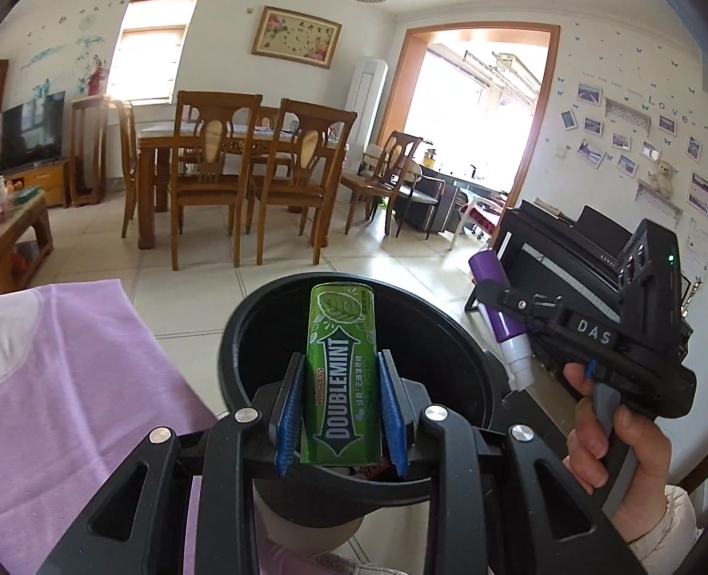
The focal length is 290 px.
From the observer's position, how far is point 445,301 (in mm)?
2085

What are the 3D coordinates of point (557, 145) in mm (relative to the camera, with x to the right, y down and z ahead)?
(1556, -1076, 1609)

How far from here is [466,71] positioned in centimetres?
344.2

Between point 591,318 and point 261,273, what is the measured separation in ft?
5.698

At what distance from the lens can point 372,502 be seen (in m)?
0.138

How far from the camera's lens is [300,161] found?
1.549 meters

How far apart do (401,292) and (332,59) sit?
3.745m

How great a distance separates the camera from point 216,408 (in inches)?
35.53

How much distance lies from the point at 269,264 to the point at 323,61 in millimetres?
2806

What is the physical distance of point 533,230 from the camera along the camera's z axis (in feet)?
4.759

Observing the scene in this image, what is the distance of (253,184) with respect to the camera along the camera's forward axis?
1.777 metres

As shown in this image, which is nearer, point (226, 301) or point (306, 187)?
point (226, 301)

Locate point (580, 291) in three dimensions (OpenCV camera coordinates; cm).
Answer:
(140.8, 1.9, 140.2)

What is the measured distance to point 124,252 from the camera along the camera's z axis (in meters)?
1.482

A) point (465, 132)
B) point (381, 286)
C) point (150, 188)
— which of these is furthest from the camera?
point (465, 132)

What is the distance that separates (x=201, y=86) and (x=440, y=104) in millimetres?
3354

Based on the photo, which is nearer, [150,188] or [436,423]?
[436,423]

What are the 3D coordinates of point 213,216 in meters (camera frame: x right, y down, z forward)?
(-1.194, -0.611, 2.223)

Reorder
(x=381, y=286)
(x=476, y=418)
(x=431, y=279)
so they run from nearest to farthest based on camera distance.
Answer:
(x=476, y=418)
(x=381, y=286)
(x=431, y=279)

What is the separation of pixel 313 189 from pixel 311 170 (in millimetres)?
156

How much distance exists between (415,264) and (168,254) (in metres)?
1.941

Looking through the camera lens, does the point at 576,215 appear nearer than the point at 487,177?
Yes

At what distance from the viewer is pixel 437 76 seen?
3.390 m
